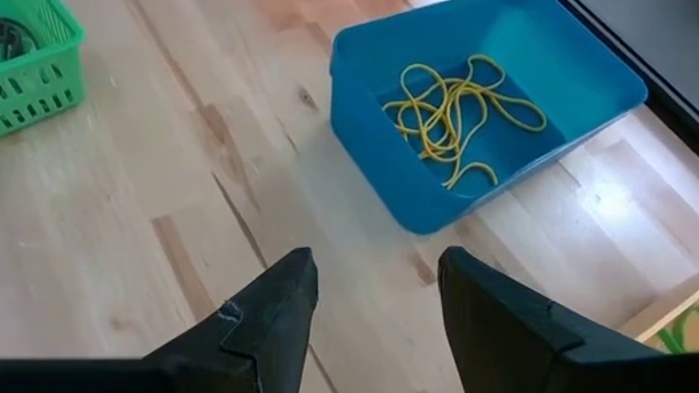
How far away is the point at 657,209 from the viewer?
0.33 metres

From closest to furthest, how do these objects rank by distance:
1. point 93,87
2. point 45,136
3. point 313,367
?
point 313,367 < point 45,136 < point 93,87

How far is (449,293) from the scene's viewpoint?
0.10 m

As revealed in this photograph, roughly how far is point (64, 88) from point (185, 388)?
273mm

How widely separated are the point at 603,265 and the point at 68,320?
1.052 feet

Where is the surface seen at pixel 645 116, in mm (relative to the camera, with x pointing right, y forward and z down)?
(255, 374, -69)

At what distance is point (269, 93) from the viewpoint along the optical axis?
1.002 ft

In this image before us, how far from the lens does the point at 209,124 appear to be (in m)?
0.28

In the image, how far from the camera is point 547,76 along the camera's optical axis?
336mm

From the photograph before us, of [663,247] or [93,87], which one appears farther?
[663,247]

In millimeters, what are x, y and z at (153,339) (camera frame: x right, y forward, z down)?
(-98, 215, 72)

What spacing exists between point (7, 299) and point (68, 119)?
113 mm

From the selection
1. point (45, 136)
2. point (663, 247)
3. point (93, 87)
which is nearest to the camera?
point (45, 136)

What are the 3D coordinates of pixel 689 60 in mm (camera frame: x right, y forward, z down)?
(1518, 1937, -607)

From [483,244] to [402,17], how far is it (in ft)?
0.50

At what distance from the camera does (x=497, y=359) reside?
0.08 meters

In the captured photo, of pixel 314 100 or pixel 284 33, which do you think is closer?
pixel 314 100

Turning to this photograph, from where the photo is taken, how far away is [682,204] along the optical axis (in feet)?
1.09

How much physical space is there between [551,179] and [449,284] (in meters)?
0.26

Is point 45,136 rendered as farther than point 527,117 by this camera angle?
No

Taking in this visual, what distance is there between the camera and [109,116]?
0.889ft

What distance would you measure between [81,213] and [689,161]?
17.62 inches

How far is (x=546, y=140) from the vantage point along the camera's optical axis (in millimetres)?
334
